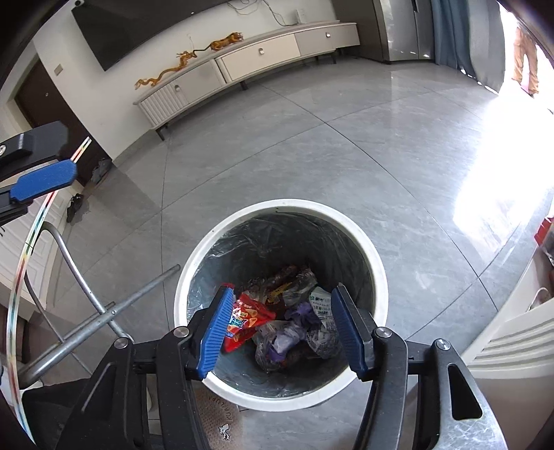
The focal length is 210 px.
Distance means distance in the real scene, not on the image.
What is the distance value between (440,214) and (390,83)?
0.992 metres

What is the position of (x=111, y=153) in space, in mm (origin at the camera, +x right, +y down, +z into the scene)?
(-1565, -759, 1379)

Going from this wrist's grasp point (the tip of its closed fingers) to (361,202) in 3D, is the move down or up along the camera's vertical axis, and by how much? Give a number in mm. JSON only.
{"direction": "up", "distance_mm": 128}

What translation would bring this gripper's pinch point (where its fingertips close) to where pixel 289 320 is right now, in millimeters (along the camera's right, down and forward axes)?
(9, 85, 162)

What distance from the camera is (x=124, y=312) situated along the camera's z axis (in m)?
0.585

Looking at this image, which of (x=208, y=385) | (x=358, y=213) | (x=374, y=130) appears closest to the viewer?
(x=208, y=385)

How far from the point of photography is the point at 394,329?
0.368 meters

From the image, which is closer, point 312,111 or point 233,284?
point 233,284

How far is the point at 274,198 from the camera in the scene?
64.8 centimetres

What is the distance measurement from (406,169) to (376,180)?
0.121m

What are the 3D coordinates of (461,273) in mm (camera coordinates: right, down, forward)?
(429, 89, 370)

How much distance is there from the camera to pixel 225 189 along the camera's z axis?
2.436 feet

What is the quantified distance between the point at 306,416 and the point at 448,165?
81.7 centimetres

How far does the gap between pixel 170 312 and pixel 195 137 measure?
1.012 m

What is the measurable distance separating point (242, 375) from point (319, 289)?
16.5cm

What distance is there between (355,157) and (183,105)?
1.265m

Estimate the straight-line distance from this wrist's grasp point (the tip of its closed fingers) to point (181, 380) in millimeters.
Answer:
86

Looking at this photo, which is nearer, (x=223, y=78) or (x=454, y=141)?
(x=454, y=141)

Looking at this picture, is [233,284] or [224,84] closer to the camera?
[233,284]

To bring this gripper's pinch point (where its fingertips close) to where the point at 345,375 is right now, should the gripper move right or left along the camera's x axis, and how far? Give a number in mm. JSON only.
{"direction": "right", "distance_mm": 54}

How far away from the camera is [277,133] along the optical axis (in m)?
0.849

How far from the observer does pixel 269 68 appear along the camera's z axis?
47.39 inches

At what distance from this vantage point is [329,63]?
1320 millimetres

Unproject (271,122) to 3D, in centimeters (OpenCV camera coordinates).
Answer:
(-4.8, -54.8, 92.5)

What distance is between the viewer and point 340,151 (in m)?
0.681

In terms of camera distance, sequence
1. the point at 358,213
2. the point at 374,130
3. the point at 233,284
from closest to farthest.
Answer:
1. the point at 233,284
2. the point at 358,213
3. the point at 374,130

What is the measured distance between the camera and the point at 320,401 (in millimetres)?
144
